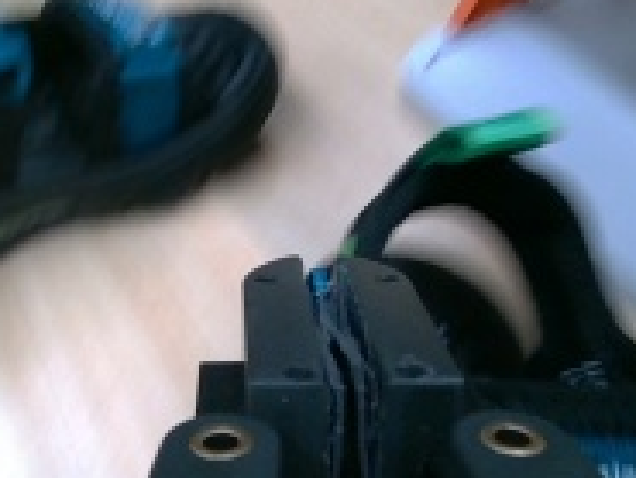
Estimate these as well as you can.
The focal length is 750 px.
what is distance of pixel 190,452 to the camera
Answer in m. 0.067 metres or so.
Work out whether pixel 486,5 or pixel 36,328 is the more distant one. Pixel 486,5.
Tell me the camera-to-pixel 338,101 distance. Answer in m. Pixel 338,101 sits about 0.300 metres away.
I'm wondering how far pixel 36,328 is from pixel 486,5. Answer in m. About 0.207 metres, straight-line.
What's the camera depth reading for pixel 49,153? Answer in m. Maybe 0.250 metres.
